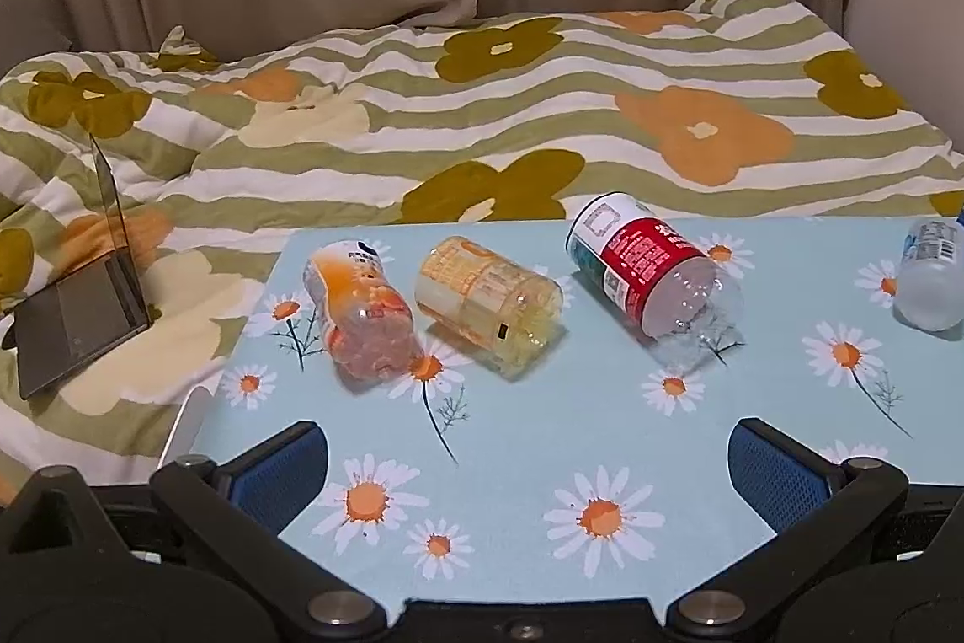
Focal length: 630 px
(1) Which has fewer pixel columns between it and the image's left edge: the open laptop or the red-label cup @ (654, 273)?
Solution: The open laptop
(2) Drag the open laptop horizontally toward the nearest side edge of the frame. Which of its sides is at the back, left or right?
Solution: Right
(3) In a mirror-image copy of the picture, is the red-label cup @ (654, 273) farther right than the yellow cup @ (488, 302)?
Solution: No
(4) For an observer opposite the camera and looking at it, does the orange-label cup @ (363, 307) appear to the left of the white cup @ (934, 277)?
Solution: No
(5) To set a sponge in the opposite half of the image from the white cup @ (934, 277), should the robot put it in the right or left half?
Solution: Left
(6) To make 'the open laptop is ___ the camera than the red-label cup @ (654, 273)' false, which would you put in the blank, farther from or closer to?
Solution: Closer to
